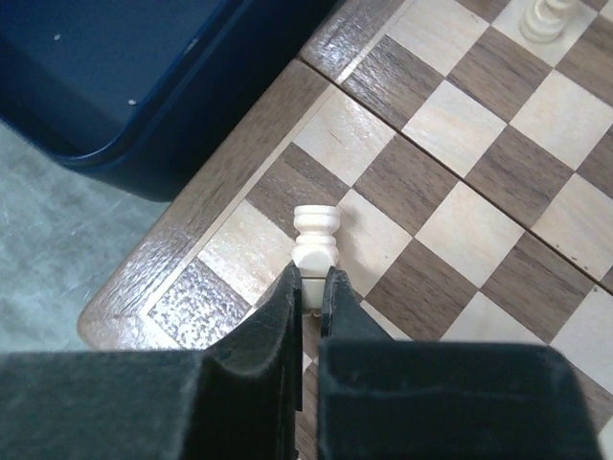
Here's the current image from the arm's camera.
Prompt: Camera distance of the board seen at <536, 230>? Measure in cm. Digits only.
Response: 14.8

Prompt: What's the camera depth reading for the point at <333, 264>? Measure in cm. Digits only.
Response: 14.5

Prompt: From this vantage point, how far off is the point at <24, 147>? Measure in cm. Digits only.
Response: 21.8

